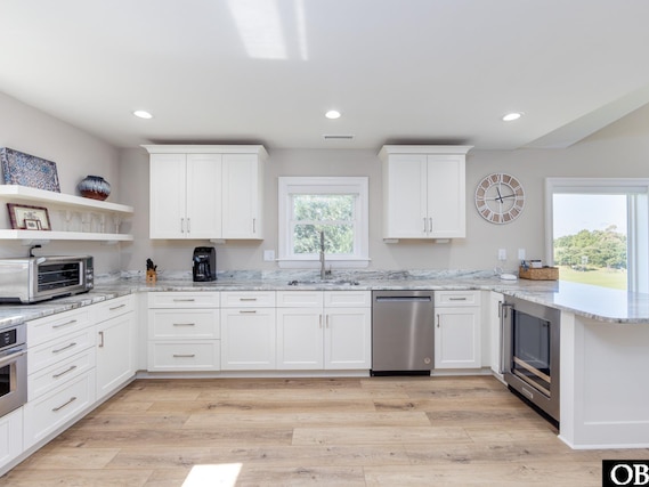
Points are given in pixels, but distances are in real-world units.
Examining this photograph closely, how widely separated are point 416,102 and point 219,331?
2.52 m

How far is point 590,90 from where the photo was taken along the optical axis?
7.23 feet

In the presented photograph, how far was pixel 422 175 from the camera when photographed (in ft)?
10.8

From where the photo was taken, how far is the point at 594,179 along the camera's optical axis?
11.8ft

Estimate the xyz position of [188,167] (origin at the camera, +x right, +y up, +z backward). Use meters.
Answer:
(-1.33, 0.75, -3.25)

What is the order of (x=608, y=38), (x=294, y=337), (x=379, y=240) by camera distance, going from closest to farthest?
(x=608, y=38)
(x=294, y=337)
(x=379, y=240)

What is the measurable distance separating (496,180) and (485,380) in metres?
2.10

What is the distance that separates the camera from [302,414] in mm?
2397

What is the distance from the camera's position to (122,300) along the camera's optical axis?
9.05 ft

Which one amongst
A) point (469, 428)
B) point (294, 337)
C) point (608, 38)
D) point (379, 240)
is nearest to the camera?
point (608, 38)

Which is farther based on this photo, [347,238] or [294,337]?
[347,238]

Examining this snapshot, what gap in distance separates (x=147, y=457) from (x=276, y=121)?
2.54 m

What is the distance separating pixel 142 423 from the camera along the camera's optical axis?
230 centimetres

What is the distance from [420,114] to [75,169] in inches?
120

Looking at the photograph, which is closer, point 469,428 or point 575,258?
point 469,428

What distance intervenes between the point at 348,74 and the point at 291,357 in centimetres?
235

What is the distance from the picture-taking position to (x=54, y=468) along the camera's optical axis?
1.86 meters

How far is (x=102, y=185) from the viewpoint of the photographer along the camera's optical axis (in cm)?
305

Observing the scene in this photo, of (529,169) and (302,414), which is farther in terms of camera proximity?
(529,169)

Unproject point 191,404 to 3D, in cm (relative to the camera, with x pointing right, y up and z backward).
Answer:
(-103, -125, -257)

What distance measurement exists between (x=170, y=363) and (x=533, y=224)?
3.98 m

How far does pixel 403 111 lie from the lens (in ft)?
8.53

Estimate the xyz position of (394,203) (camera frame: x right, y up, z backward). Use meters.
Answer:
(0.70, 0.40, -3.30)
